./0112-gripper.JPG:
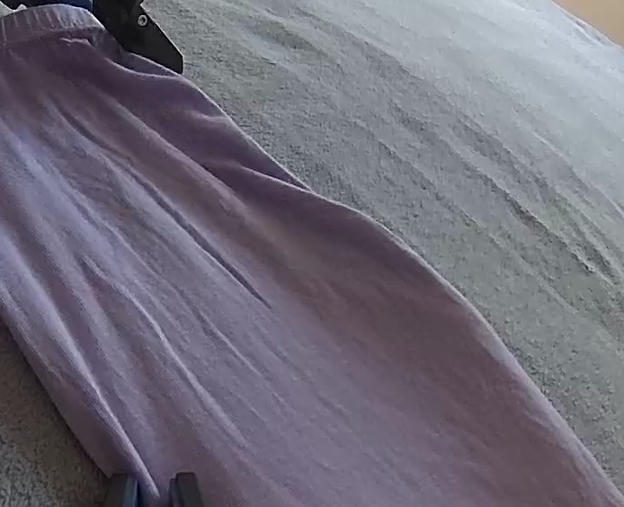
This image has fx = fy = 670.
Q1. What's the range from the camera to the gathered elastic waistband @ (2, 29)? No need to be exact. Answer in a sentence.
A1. In camera coordinates, the gathered elastic waistband @ (2, 29) has a depth of 26 cm.

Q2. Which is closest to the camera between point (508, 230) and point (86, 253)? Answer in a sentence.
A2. Of the two, point (508, 230) and point (86, 253), the one nearest the camera is point (86, 253).

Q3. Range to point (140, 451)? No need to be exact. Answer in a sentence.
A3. The distance from the camera to point (140, 451) comes out to 15 cm.

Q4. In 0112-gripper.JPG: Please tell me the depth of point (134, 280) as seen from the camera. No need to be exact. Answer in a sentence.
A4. The picture puts point (134, 280) at a depth of 20 cm.

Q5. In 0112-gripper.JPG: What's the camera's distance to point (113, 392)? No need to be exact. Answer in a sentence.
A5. The camera is separated from point (113, 392) by 16 cm.

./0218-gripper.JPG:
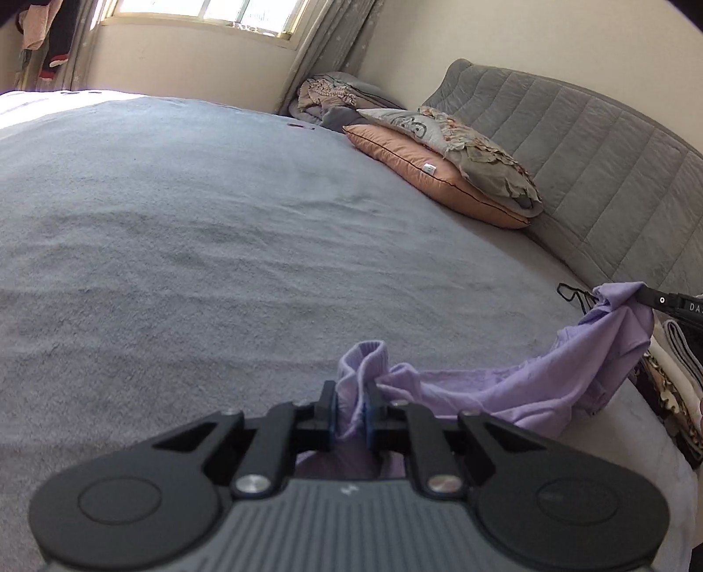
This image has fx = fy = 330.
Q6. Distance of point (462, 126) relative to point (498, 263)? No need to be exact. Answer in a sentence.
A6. A straight line from point (498, 263) to point (462, 126) would be 50 cm long.

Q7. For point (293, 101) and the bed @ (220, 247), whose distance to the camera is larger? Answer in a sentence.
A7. Of point (293, 101) and the bed @ (220, 247), the one sitting further away is point (293, 101).

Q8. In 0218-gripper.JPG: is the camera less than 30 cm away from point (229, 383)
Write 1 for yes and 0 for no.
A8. 1

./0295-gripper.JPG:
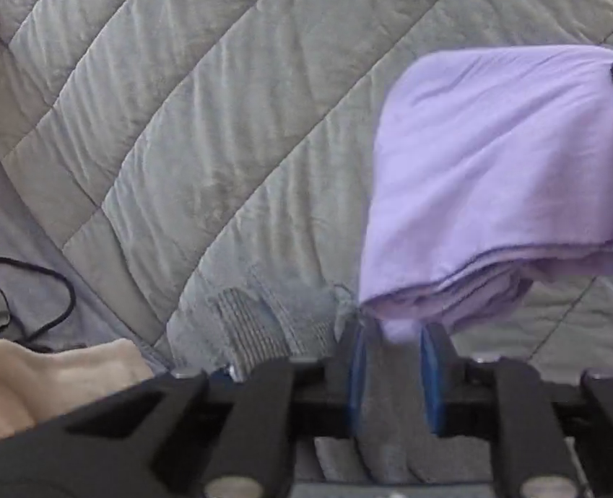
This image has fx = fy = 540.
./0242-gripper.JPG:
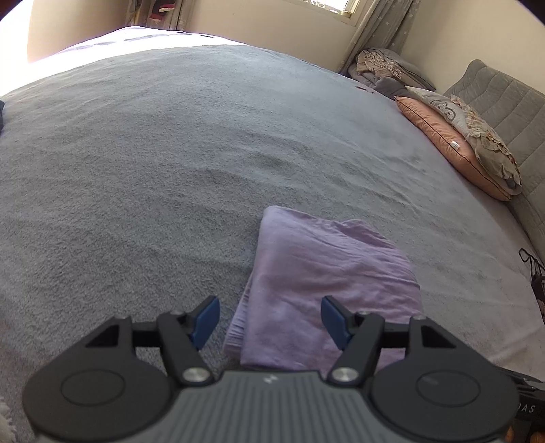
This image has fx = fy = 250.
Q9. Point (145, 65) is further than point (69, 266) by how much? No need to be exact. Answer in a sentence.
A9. How much farther point (145, 65) is than point (69, 266) from the camera: 35 cm.

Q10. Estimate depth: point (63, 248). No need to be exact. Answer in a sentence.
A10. The distance between the lens and point (63, 248) is 16 cm.

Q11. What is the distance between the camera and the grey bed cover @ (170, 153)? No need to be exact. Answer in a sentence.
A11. From where the picture was taken, the grey bed cover @ (170, 153) is about 28 cm away.

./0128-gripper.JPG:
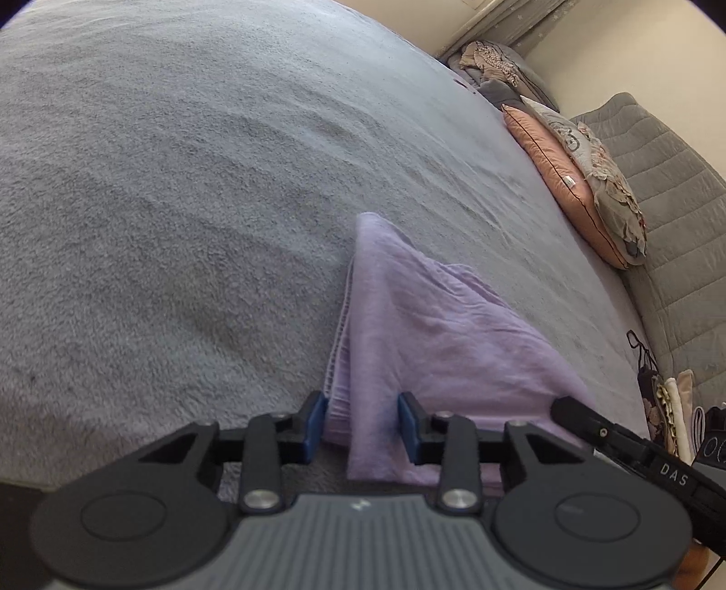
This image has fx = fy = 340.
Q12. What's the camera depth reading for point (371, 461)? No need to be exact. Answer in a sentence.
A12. Along the camera's viewing axis, point (371, 461) is 13 cm out.

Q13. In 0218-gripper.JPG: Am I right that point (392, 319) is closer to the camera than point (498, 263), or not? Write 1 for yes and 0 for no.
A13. 1

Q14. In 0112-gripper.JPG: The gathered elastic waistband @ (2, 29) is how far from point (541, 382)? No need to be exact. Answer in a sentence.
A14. The segment joining point (541, 382) and the gathered elastic waistband @ (2, 29) has a length of 28 cm.

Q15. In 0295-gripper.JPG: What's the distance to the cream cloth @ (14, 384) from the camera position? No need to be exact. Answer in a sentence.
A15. The estimated depth of the cream cloth @ (14, 384) from the camera is 31 cm.

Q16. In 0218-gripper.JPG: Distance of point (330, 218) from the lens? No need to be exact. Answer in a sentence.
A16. The range from the camera to point (330, 218) is 44 cm.

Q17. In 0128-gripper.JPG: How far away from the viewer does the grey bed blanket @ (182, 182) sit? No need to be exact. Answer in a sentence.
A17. The depth of the grey bed blanket @ (182, 182) is 17 cm.

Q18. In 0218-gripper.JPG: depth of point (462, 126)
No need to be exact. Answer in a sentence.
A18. Seen from the camera, point (462, 126) lies at a depth of 81 cm.

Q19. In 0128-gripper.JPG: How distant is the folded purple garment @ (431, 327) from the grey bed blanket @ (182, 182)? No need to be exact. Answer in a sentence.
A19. The estimated distance from the folded purple garment @ (431, 327) to the grey bed blanket @ (182, 182) is 17 cm.

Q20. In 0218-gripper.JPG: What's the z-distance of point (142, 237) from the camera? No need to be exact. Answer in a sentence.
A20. Point (142, 237) appears at a camera distance of 25 cm.

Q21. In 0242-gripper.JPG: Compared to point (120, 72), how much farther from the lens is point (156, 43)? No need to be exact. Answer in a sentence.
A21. The difference in camera distance, point (156, 43) minus point (120, 72), is 29 cm.

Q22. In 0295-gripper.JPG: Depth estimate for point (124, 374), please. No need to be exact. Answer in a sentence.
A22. The distance between the lens and point (124, 374) is 43 cm.

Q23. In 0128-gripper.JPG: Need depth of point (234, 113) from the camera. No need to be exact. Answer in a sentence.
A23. Measured from the camera, point (234, 113) is 22 cm away.

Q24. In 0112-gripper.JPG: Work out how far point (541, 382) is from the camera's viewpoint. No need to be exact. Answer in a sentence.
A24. From where the picture was taken, point (541, 382) is about 26 cm away.

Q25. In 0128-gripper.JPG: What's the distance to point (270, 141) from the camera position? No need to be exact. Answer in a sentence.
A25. Measured from the camera, point (270, 141) is 23 cm away.

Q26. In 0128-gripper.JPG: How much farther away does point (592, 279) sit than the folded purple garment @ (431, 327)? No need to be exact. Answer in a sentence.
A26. Measured from the camera, point (592, 279) sits behind the folded purple garment @ (431, 327) by 45 cm.

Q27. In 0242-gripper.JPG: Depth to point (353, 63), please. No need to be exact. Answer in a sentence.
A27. Point (353, 63) has a depth from the camera of 181 cm.

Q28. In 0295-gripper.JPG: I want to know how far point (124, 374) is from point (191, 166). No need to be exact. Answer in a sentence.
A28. The Euclidean distance from point (124, 374) to point (191, 166) measures 20 cm.

